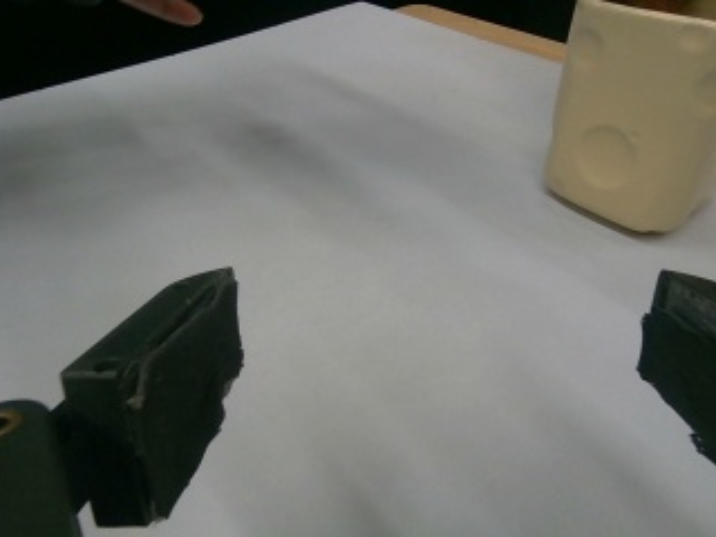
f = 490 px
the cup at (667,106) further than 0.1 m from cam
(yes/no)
Yes.
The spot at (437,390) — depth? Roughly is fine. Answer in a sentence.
The camera's distance to the spot at (437,390) comes out to 0.20 m.
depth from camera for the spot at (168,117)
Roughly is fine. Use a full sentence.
The camera sees the spot at (168,117) at a depth of 0.40 m.
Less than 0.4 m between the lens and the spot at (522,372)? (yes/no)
Yes.
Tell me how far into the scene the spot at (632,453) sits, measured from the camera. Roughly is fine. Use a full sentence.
The camera sees the spot at (632,453) at a depth of 0.17 m.
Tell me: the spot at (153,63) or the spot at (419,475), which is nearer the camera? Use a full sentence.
Looking at the spot at (153,63) and the spot at (419,475), the camera sits closer to the spot at (419,475).
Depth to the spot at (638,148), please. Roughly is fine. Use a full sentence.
The distance from the camera to the spot at (638,148) is 0.22 m.
